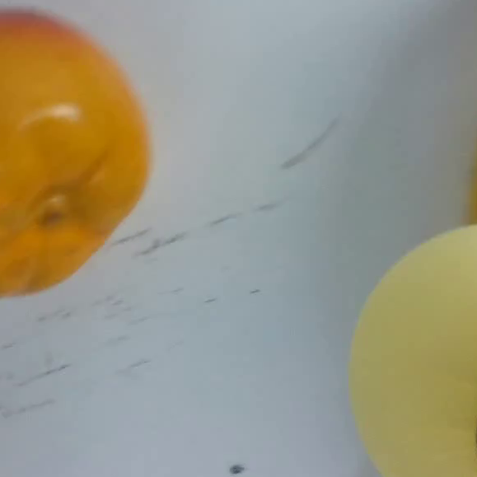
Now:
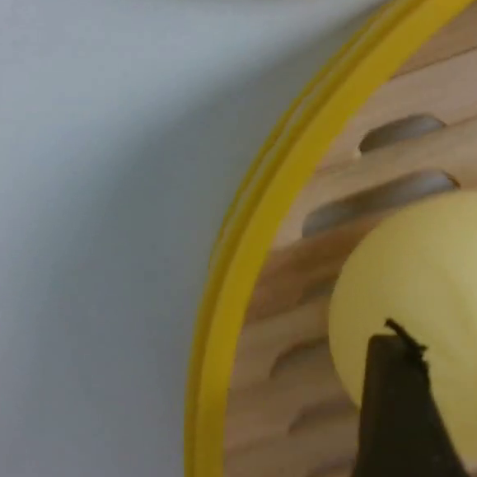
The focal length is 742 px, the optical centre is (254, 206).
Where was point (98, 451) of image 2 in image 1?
[362, 194]
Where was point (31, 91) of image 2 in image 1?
out of view
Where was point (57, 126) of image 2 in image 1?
out of view
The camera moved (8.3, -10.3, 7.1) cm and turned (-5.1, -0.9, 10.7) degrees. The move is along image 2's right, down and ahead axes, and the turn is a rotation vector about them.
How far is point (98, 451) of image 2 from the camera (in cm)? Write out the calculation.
In image 1: (362, 194)
Lens distortion: small
Without the rotation = (362, 194) rotated by (5.1, 0.9, -10.7) degrees = (364, 107)
Disparity in y = 107 − 451 = -344 px
Pixels from centre = 107 − 206 = -99 px
Depth = (focal length × move down − pixels from centre × move ahead) ÷ disparity = (742 × (-10.3) − (-99) × 7.1) ÷ (-344) = (-7642.6 − (-702.9)) ÷ (-344) = -6939.7 ÷ (-344) = 20.2 cm
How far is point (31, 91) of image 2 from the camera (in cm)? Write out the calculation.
In image 1: out of view, so can't triangulate
Depth ≈ 19.0 cm
